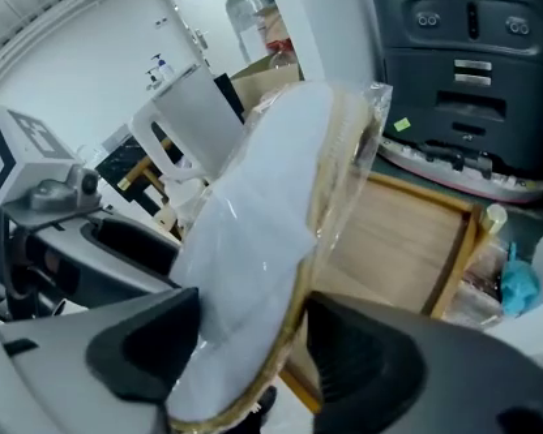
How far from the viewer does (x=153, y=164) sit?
1.658 ft

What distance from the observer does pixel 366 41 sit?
582 millimetres

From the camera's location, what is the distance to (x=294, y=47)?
1.665 ft

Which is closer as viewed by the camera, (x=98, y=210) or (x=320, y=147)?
(x=320, y=147)

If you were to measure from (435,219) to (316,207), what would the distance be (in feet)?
0.739

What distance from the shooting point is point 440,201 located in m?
0.218

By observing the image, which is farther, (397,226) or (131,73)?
(131,73)

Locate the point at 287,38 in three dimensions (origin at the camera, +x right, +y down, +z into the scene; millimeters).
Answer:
(109, -987, 849)

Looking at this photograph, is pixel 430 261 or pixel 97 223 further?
pixel 430 261

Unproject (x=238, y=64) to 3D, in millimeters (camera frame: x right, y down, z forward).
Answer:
(-508, -2465, 2625)

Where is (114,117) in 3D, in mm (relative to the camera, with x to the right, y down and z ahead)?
(-2110, -1310, 1989)

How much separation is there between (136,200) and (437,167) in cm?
98.2

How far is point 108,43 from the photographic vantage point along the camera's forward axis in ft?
4.843

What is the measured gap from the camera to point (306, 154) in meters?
0.099

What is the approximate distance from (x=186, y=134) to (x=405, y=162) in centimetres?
72.4

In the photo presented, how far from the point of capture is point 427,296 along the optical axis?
0.588 ft

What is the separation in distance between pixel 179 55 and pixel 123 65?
805 millimetres

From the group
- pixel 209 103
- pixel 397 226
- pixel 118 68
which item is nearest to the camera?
pixel 397 226

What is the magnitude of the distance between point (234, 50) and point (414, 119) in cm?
320.0

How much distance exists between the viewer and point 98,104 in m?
1.788

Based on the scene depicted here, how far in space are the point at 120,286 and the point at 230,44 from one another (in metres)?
3.610

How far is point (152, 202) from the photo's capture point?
22.71 inches

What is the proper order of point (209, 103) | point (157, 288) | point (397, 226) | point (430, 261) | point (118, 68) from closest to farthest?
point (157, 288)
point (430, 261)
point (397, 226)
point (209, 103)
point (118, 68)
